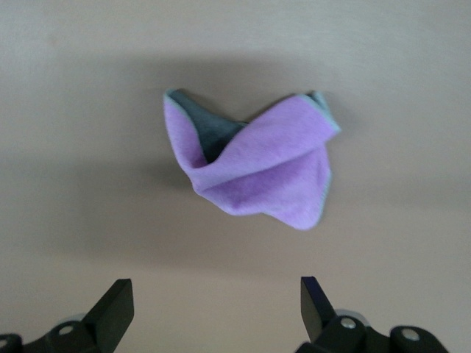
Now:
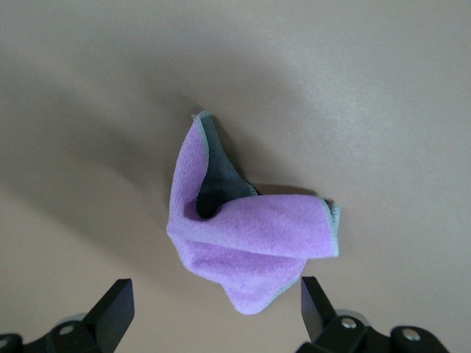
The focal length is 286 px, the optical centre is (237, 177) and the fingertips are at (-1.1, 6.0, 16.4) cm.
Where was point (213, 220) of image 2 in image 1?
[217, 159]
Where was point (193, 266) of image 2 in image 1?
[235, 209]
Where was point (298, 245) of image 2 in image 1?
[299, 139]
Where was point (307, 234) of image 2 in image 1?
[302, 127]
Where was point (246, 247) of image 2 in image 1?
[257, 165]
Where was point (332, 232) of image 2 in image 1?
[323, 113]
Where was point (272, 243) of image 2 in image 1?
[276, 150]
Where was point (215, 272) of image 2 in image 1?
[254, 203]
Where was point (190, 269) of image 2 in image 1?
[234, 213]
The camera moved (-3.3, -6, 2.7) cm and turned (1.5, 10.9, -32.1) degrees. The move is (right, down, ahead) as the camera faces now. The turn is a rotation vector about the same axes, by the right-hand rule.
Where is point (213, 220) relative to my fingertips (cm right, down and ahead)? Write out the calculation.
In image 1: (217, 159)
Lens distortion: small
Without the rotation = (217, 159) rotated by (-1.5, -10.9, 32.1) degrees = (175, 143)
Disparity in y = 143 - 220 = -77 px
Pixels from centre = 143 - 177 = -34 px
Depth = (focal length · move down - pixels from centre · move ahead) / disparity = (286 · (-6) - (-34) · 2.7) / (-77) = (-1716 - (-91.8)) / (-77) = -1624.2 / (-77) = 21.1 cm
Right of the camera = (x - centre x) · depth / focal length = (213 - 237) · 21.1 / 286 = -1.8 cm
Down from the camera = (y - centre y) · depth / focal length = (220 - 177) · 21.1 / 286 = 3.2 cm
Offset = (right, down, depth) - fingertips = (-1.8, 3.2, 21.1) - (-1.1, 6.0, 16.4) = (-0.7, -2.8, 4.7) cm
Would the fingertips close on that exact spot? no
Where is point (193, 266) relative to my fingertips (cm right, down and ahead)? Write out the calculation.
In image 1: (235, 209)
Lens distortion: small
Without the rotation = (235, 209) rotated by (-1.5, -10.9, 32.1) degrees = (163, 196)
Disparity in y = 196 - 266 = -70 px
Pixels from centre = 196 - 177 = 19 px
Depth = (focal length · move down - pixels from centre · move ahead) / disparity = (286 · (-6) - 19 · 2.7) / (-70) = (-1716 - 51.3) / (-70) = -1767.3 / (-70) = 25.2 cm
Right of the camera = (x - centre x) · depth / focal length = (193 - 237) · 25.2 / 286 = -3.9 cm
Down from the camera = (y - centre y) · depth / focal length = (266 - 177) · 25.2 / 286 = 7.8 cm
Offset = (right, down, depth) - fingertips = (-3.9, 7.8, 25.2) - (-1.1, 6.0, 16.4) = (-2.8, 1.8, 8.8) cm
Would the fingertips close on that exact spot? no
